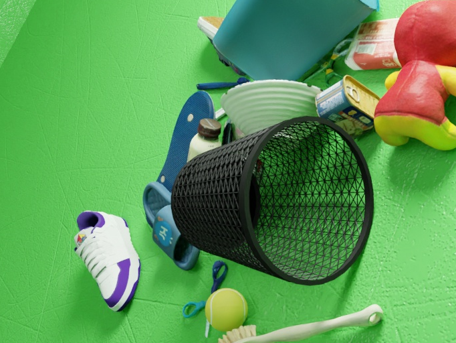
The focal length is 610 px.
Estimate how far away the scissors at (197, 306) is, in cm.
101.9
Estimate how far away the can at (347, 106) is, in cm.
89.5
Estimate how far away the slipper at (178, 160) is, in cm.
119.6
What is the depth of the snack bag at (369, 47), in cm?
94.8
